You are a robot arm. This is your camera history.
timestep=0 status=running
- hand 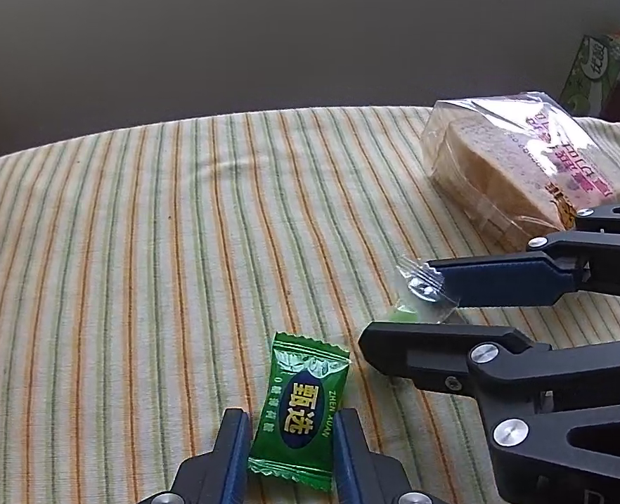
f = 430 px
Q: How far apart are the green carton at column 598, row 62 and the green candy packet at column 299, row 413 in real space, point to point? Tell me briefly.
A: Approximately 90.9 cm.
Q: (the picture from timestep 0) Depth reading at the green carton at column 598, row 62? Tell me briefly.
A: Close to 66.4 cm.
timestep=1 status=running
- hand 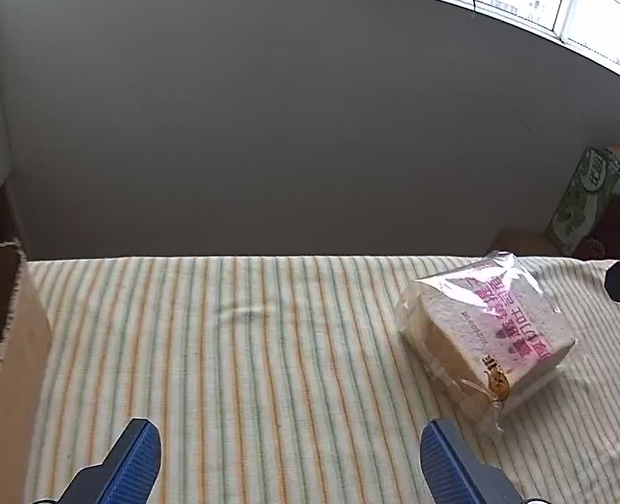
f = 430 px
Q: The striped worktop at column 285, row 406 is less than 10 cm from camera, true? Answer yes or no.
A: no
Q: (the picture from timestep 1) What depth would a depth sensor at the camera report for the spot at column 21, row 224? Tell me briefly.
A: 67.2 cm from the camera.
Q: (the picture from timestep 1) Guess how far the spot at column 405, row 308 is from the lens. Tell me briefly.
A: Roughly 26.0 cm from the viewpoint.
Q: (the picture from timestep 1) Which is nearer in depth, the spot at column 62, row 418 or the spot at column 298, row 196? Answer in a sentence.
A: The spot at column 62, row 418 is in front.
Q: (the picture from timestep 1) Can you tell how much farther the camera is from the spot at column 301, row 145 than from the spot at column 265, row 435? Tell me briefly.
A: Around 50.3 cm deeper.
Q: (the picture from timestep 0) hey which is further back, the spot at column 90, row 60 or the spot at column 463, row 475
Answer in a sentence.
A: The spot at column 90, row 60 sits farther back.
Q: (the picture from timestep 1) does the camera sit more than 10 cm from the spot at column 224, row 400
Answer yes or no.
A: yes
